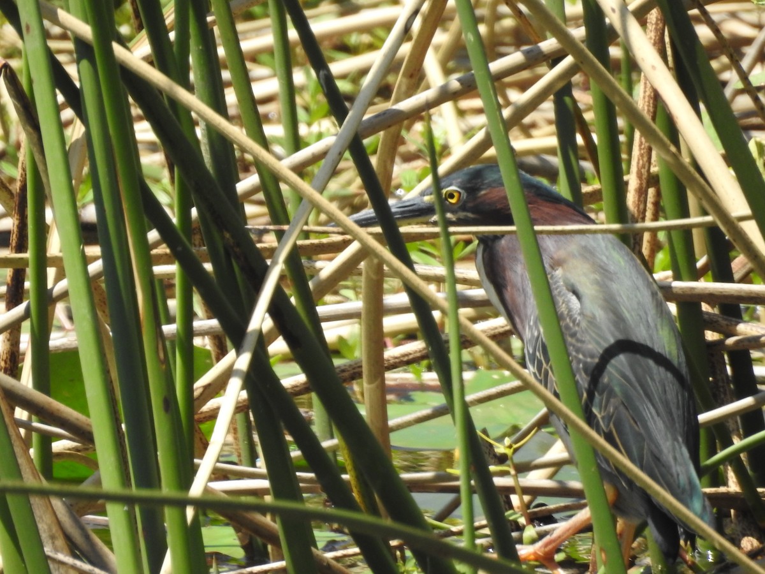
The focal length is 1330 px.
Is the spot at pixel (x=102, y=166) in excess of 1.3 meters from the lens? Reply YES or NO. NO
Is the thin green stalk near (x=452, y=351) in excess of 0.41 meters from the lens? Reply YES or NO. YES
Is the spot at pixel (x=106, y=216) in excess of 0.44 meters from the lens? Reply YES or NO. YES
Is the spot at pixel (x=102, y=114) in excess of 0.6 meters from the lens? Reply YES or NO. YES
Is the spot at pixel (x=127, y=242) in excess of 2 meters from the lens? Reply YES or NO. NO
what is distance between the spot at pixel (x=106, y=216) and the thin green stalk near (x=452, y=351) about 27.7 centimeters
